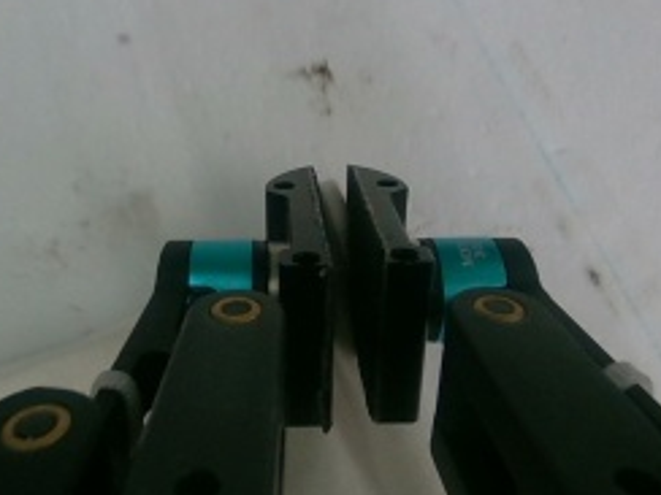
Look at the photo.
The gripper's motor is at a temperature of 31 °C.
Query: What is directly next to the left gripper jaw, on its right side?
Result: The right gripper jaw
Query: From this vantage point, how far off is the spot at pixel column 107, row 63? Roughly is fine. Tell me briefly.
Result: Looks like 12 cm.
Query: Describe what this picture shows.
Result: A black robot gripper with two teal cylindrical parts holds its jaws slightly apart in front of a pale, marked surface.
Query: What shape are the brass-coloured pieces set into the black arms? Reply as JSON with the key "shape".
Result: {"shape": "ring"}
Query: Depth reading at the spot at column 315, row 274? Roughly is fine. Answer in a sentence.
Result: That's 8 cm.
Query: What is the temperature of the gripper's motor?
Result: The gripper's motor is at 31 °C.
